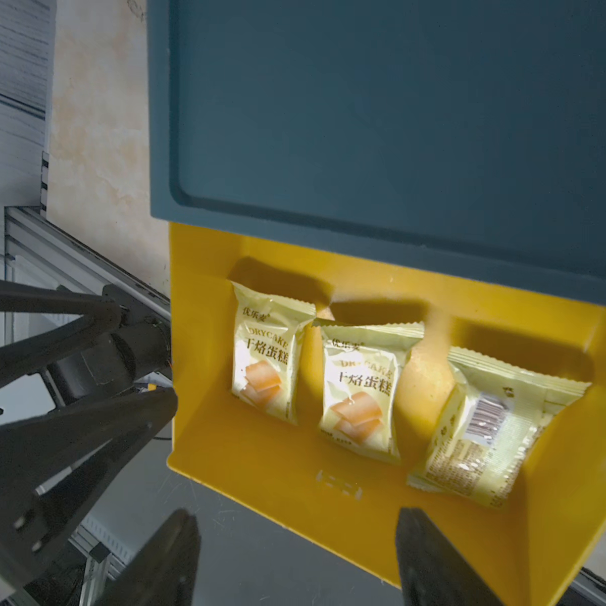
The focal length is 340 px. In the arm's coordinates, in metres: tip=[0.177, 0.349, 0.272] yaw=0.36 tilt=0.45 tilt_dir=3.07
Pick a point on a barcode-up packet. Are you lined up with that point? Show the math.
Barcode-up packet: pixel (493, 430)
Where the gripper would land: (386, 367)
Error right in the picture ~ 0.053 m
Error up in the picture ~ -0.018 m
Picture right, in the arm's axes = (cos(yaw), sin(yaw)) = (cos(0.36), sin(0.36)) = (0.936, 0.352)
Picture up, in the arm's axes = (-sin(yaw), cos(yaw)) = (-0.352, 0.936)
Move = error right * picture right + error up * picture up = 0.053 * (0.936, 0.352) + (-0.018) * (-0.352, 0.936) = (0.056, 0.002) m
Target = tip + move = (0.177, 0.349) + (0.056, 0.002) = (0.233, 0.351) m
Length of the move = sqrt(0.056**2 + 0.002**2) = 0.056 m
Lined up (within 0.02 m)? 0.056 >= 0.02, so no
